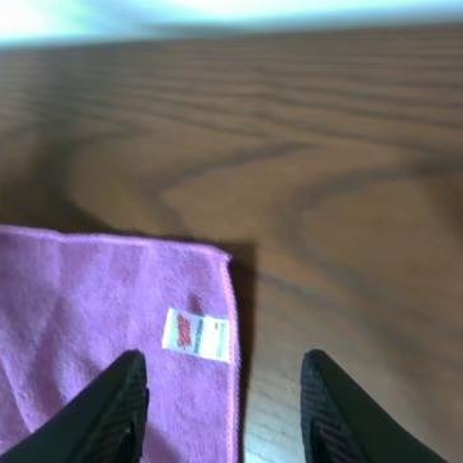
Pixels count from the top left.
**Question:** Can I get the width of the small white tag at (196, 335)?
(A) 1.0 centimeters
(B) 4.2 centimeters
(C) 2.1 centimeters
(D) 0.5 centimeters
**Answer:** (C) 2.1 centimeters

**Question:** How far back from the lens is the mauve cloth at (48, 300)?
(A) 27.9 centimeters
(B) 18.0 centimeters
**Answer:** (A) 27.9 centimeters

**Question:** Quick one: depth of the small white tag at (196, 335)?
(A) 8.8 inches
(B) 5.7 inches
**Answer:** (A) 8.8 inches

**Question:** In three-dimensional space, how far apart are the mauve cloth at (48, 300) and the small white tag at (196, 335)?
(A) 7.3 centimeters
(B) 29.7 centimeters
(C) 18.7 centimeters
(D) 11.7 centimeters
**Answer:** (D) 11.7 centimeters

